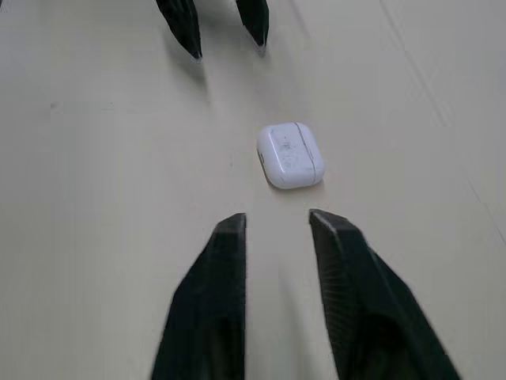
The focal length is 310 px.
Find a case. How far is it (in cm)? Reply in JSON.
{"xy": [290, 154], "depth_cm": 21.2}
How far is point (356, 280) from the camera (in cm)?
6.4
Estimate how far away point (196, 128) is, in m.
0.23
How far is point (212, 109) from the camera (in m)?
0.24
